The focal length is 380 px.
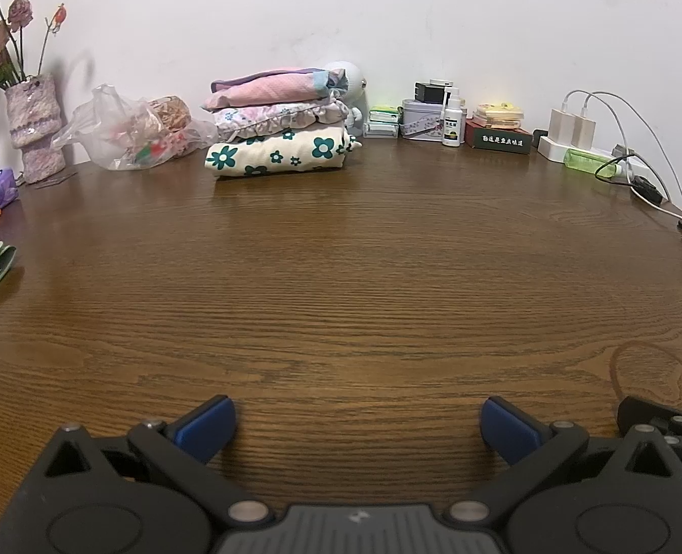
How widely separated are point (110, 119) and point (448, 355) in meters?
0.599

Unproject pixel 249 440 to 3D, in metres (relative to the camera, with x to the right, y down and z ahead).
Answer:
(-0.039, 0.067, 0.142)

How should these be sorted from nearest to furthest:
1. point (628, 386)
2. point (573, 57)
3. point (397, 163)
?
1. point (628, 386)
2. point (397, 163)
3. point (573, 57)

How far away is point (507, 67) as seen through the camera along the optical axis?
555 mm

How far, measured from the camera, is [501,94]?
58.5cm

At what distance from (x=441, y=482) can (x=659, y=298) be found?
24.2 centimetres

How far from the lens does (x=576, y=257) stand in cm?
26.6

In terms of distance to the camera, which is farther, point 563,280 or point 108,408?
point 563,280

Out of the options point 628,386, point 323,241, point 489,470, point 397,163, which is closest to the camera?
point 489,470

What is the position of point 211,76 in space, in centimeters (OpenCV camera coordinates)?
(-24.5, -38.1, 60.8)

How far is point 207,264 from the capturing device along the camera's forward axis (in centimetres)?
26.0

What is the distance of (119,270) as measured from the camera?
0.261 meters

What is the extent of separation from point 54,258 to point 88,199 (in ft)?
0.588

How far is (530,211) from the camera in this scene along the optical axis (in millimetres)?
340

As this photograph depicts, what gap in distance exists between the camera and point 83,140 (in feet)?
1.653

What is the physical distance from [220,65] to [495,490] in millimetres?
739

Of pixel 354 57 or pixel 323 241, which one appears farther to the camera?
pixel 354 57

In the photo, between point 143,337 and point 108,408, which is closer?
point 108,408

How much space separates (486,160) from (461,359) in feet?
1.327

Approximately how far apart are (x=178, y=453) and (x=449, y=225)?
0.275 m

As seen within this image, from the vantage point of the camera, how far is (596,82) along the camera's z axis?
531 millimetres

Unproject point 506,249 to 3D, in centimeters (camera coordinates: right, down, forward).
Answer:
(12.8, -2.3, 27.2)

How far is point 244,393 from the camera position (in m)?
0.163
